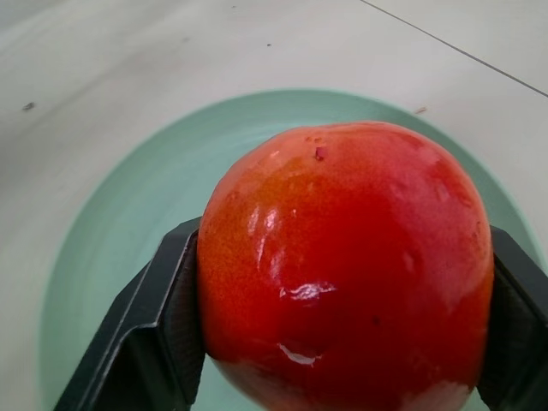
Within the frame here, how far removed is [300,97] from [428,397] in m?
0.165

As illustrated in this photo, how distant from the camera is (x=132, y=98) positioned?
0.244 metres

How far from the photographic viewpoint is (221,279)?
0.066m

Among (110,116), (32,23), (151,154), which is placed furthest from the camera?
(32,23)

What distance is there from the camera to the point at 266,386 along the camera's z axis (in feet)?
0.207

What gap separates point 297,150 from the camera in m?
0.068

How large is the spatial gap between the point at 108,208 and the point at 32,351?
0.238 feet

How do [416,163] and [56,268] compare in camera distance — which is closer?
[416,163]

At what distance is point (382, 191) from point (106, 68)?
277mm

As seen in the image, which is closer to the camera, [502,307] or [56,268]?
[502,307]

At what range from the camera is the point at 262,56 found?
0.822 feet

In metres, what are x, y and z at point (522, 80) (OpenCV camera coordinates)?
(0.160, -0.078, 0.213)

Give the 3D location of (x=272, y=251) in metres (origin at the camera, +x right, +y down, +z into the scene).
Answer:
(0.000, 0.008, 0.061)

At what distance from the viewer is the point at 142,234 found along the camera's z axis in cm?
17.4

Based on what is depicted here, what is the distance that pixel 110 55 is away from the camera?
277mm

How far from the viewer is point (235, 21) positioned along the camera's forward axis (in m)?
0.279

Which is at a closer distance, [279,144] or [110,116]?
[279,144]

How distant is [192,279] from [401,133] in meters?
0.054

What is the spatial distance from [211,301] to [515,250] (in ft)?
0.206

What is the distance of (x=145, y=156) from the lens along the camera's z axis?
0.187 metres

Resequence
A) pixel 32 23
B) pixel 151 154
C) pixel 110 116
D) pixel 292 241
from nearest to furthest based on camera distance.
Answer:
pixel 292 241 < pixel 151 154 < pixel 110 116 < pixel 32 23

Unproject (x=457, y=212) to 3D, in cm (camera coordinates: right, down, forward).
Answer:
(3.4, 0.1, 6.2)

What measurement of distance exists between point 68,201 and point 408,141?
7.69 inches
